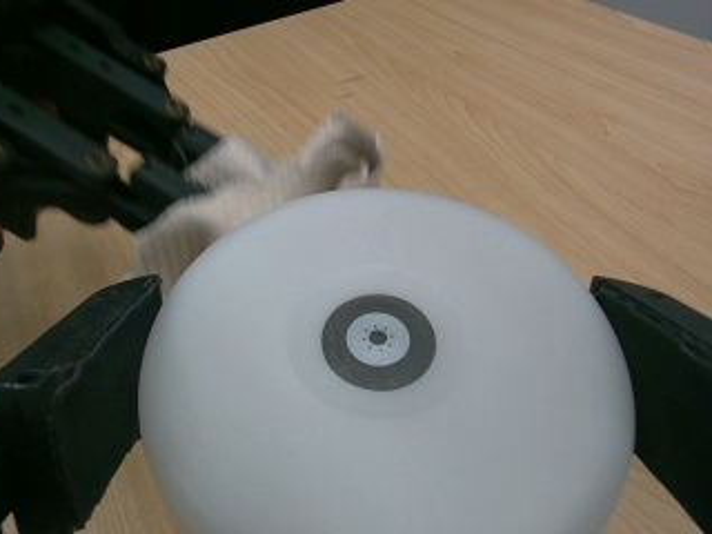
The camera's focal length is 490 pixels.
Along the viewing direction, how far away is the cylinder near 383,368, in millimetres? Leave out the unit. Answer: 70
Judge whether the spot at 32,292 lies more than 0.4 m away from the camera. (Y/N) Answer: N
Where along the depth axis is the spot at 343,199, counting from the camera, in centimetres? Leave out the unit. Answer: 9
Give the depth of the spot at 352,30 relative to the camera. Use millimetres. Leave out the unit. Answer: 457
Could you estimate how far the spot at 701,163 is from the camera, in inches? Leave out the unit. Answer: 12
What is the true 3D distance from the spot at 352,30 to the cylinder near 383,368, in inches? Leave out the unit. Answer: 18
